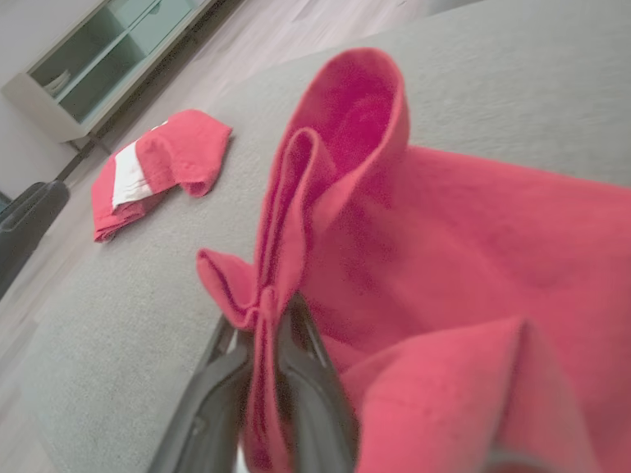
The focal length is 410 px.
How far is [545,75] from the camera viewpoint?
0.791ft

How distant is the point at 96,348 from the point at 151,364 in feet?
0.278

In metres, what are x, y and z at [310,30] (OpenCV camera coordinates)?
(-0.025, -0.792, 1.625)

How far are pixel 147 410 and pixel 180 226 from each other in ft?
0.527

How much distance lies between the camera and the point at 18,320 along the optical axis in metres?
1.349

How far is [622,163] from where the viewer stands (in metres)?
0.180

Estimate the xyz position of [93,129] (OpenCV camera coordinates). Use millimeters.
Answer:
(-1101, -540, 1922)

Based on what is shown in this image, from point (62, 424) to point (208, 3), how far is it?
256.1 centimetres

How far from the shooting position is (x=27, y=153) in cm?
195.8

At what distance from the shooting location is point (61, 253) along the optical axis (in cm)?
149.5

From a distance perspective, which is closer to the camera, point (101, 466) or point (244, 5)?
point (101, 466)

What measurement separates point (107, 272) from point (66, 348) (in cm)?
8.1

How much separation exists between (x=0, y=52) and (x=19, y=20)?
19.4 centimetres

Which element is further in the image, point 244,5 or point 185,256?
point 244,5

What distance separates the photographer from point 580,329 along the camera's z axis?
0.133 metres

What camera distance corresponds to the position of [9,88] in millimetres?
1765

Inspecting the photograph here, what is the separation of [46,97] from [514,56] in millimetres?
2034

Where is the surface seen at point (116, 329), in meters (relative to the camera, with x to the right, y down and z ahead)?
(-0.161, 0.075, 0.305)

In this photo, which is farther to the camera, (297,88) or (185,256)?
(297,88)

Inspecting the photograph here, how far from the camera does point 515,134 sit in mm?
220

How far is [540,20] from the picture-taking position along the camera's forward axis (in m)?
0.282

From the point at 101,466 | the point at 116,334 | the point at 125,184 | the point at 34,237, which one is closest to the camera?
the point at 34,237

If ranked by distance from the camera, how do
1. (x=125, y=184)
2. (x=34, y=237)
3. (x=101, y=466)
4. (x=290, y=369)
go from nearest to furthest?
1. (x=290, y=369)
2. (x=34, y=237)
3. (x=101, y=466)
4. (x=125, y=184)
